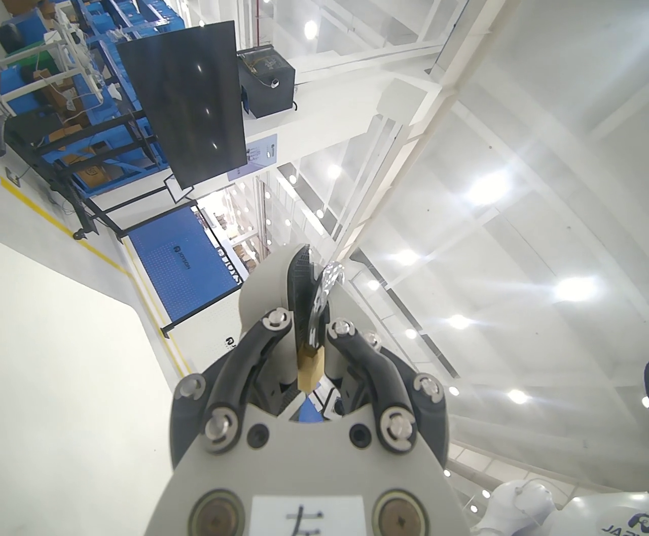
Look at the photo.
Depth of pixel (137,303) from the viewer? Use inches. About 101.3 in
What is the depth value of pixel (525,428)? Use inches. About 291.5 in
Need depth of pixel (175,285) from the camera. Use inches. About 121.1 in
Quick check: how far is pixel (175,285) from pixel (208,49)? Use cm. About 250.8 cm
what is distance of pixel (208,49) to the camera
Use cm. About 166.8 cm
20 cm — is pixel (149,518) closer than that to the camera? Nope
